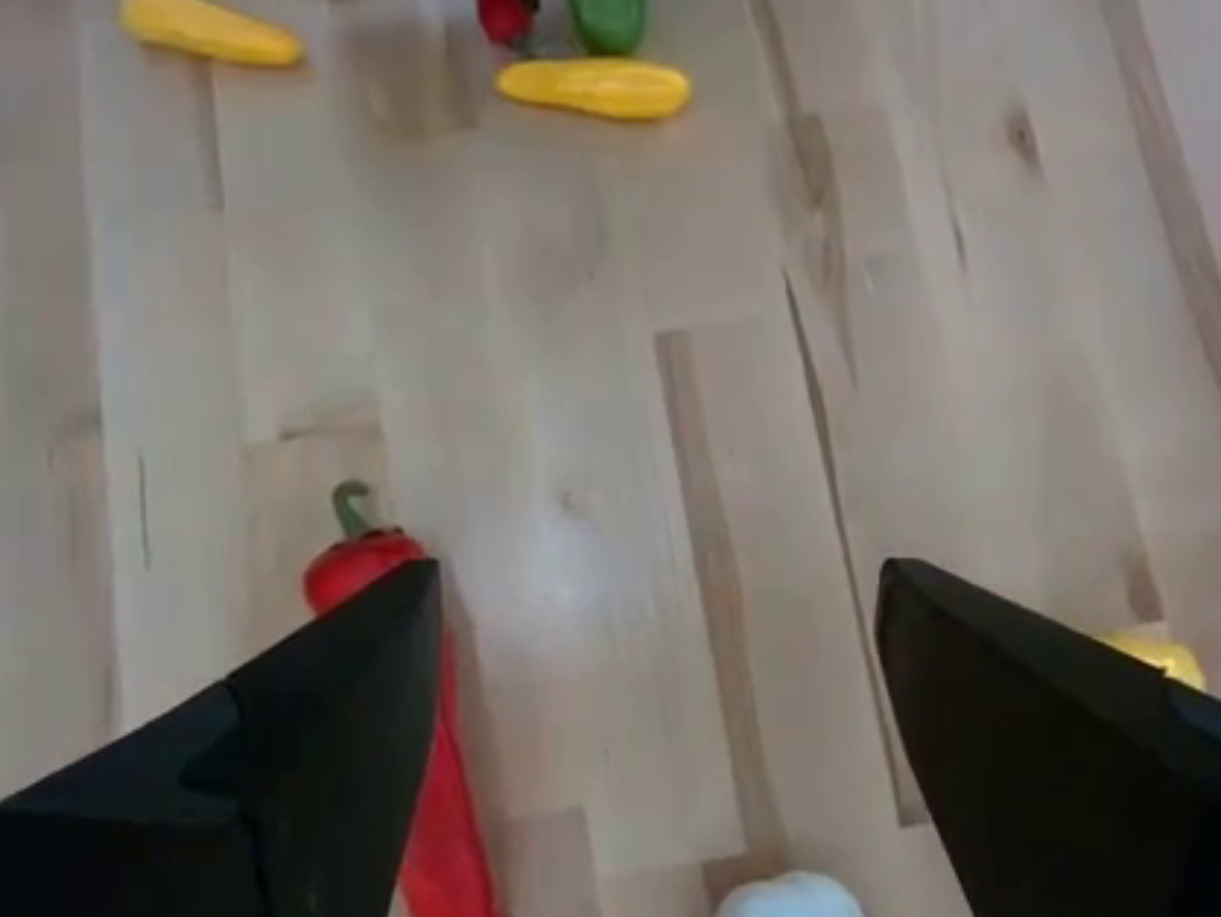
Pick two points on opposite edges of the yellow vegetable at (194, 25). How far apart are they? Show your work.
Real size ≈ 6.2 cm
Edges: (120, 7), (301, 52)
Size in the image = sqrt((301 - 120)^2 + (52 - 7)^2) = 187 px
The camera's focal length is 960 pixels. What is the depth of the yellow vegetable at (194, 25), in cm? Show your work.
Distance from the camera = focal length * real size / size in the image = 960 * 6.2 / 187 = 31.8 cm
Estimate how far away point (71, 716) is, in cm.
28.6
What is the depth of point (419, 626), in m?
0.093
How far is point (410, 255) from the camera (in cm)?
30.7
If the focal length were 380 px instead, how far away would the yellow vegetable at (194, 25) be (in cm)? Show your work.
Distance from the camera = focal length * real size / size in the image = 380 * 6.2 / 187 = 12.6 cm
